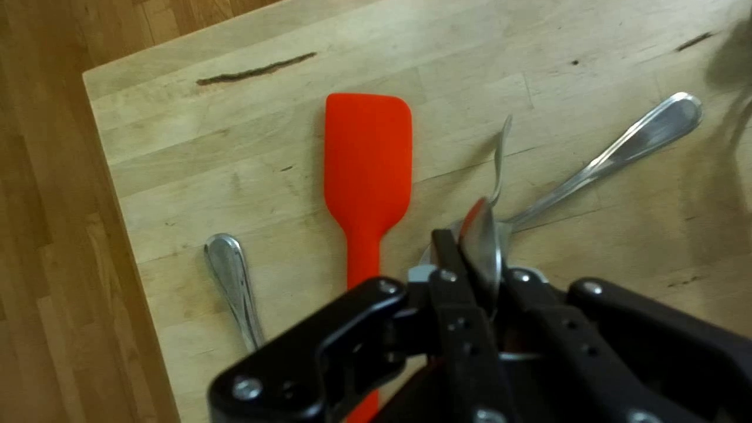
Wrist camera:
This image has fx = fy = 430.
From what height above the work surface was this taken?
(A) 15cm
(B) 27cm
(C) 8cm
(B) 27cm

